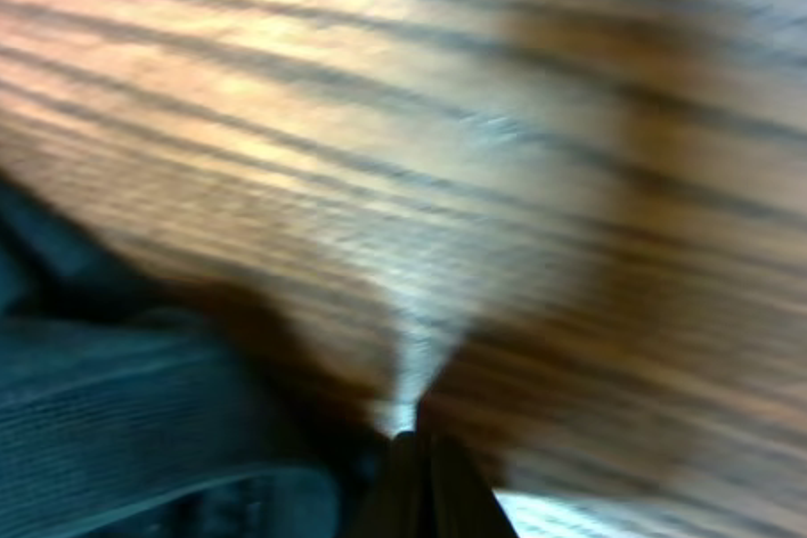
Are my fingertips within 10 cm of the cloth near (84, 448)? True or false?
true

